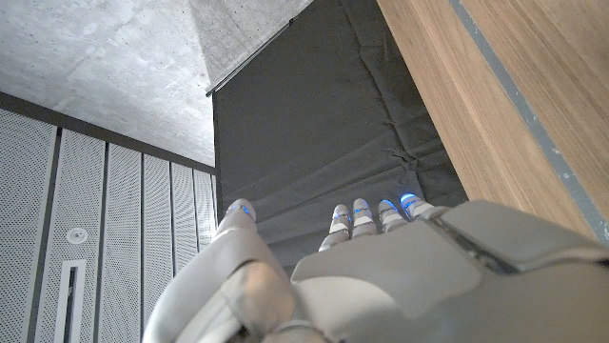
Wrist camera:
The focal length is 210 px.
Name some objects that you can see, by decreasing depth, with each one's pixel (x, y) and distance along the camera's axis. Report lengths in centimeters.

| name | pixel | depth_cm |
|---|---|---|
| black fabric curtain | [331, 112] | 73.9 |
| wooden panel | [491, 150] | 30.3 |

